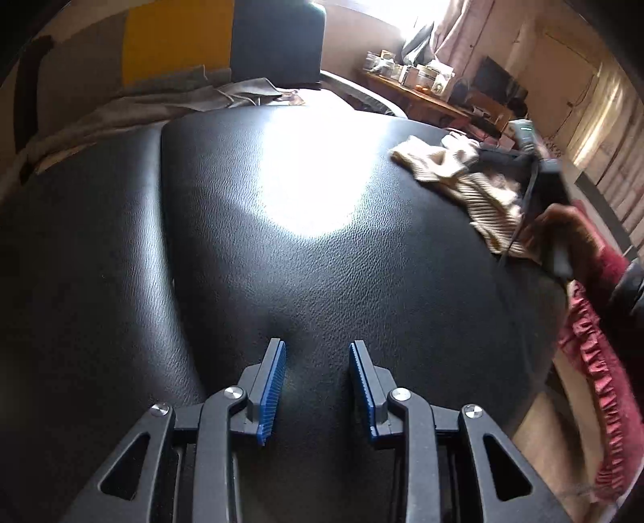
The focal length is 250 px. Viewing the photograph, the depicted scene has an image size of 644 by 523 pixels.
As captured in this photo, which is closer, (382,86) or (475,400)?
(475,400)

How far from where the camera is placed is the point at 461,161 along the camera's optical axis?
26.6 cm

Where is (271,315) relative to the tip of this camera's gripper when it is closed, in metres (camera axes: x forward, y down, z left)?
(0.012, -0.014, 0.026)

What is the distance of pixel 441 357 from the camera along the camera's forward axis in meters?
0.146

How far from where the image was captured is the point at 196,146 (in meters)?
0.242

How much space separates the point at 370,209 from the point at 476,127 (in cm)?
172.2

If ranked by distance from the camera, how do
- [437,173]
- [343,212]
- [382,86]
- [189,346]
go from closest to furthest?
[189,346] → [343,212] → [437,173] → [382,86]

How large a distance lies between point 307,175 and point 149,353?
0.679 feet

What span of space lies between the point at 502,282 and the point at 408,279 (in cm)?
12.8

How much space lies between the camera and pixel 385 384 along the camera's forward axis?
90 millimetres

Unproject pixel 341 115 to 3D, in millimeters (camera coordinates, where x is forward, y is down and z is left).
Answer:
(386, -306, -45)

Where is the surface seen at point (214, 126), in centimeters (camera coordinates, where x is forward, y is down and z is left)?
(27.9, -21.7, 14.4)

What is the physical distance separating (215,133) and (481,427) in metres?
0.372

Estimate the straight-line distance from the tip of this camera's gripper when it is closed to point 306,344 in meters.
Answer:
0.008

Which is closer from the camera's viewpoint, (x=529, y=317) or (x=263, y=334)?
(x=263, y=334)

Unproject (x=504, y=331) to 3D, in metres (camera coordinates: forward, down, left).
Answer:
(0.171, 0.046, -0.166)

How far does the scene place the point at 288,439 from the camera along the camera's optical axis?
10.5 centimetres

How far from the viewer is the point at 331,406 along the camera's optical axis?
11.9cm

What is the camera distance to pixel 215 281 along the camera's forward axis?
0.481 ft

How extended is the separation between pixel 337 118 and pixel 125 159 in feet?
1.137

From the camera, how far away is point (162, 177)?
0.203 metres

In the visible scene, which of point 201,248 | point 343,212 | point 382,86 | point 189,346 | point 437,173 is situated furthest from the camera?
point 382,86

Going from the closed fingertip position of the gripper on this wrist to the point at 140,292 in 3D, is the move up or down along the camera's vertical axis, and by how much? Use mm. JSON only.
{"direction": "up", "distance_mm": 27}

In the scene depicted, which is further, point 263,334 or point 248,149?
point 248,149

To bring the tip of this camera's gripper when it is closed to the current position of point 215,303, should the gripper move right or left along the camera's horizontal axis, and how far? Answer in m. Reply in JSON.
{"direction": "left", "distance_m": 0.060}

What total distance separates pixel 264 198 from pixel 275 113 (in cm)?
24.7

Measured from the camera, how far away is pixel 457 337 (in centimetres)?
15.7
